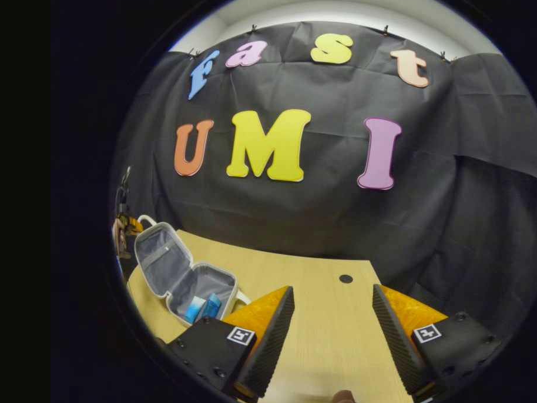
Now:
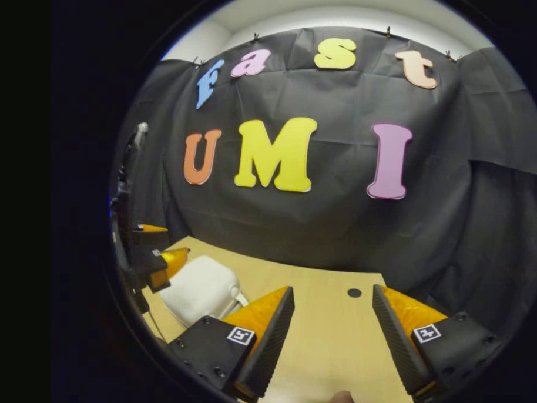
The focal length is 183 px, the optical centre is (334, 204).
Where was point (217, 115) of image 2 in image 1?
[210, 105]
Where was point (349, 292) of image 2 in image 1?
[340, 278]
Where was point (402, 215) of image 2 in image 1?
[390, 204]
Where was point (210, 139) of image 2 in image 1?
[202, 130]
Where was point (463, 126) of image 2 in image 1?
[450, 122]
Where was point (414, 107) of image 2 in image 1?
[405, 103]
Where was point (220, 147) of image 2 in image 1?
[211, 137]
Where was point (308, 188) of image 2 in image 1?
[300, 178]
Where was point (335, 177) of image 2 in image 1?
[327, 167]
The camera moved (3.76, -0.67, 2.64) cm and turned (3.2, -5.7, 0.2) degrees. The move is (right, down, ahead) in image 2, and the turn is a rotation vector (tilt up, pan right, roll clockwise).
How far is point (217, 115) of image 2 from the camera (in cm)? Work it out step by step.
Match in image 1: (210, 105)
Lens distortion: too large to triangulate
Depth ≈ 66.0 cm
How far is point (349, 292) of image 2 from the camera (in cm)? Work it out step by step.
Match in image 1: (340, 278)
Lens distortion: too large to triangulate
Depth ≈ 61.2 cm
